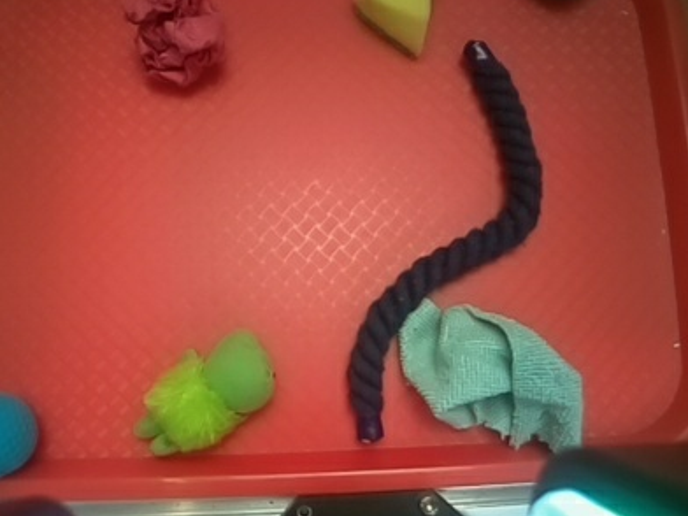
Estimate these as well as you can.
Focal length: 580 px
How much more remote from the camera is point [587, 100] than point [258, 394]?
6.1 centimeters
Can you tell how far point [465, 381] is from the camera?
27.0 centimeters
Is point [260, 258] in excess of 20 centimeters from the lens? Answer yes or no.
yes
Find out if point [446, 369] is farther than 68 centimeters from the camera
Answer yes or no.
no
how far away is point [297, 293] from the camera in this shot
28.9 centimeters
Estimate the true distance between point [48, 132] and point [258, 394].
17.6 centimeters
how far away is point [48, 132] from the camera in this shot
29.8 centimeters
